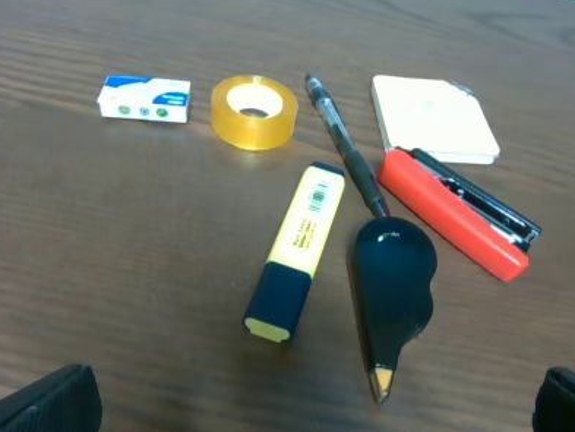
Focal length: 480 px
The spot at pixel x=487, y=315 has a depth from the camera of 25.0 cm.
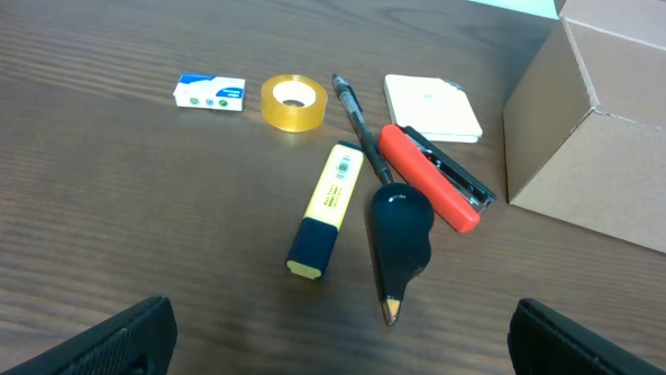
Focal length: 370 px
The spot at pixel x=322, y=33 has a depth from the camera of 41.3 cm.
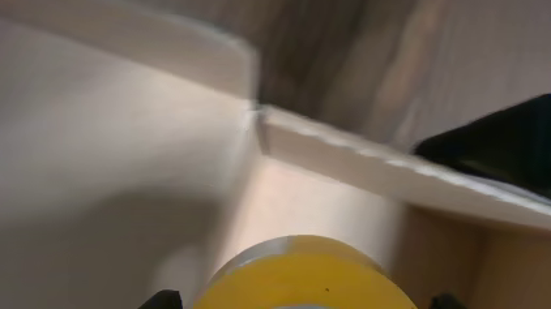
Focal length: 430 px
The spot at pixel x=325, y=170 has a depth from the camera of 20.8 cm.
